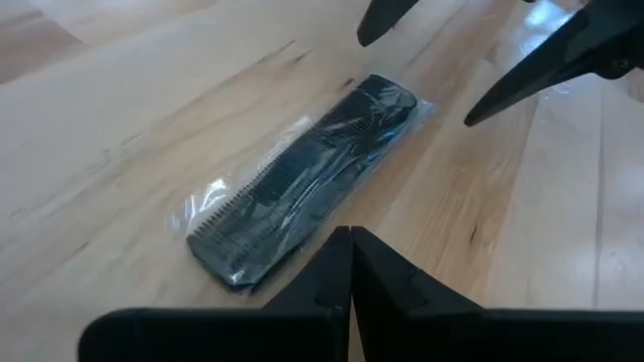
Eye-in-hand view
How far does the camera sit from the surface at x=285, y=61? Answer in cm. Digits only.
15.4
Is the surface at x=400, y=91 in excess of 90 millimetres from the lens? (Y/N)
Y
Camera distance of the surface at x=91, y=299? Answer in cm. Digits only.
8.5
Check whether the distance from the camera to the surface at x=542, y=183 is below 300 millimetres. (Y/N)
Y
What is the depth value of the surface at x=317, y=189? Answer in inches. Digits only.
4.7
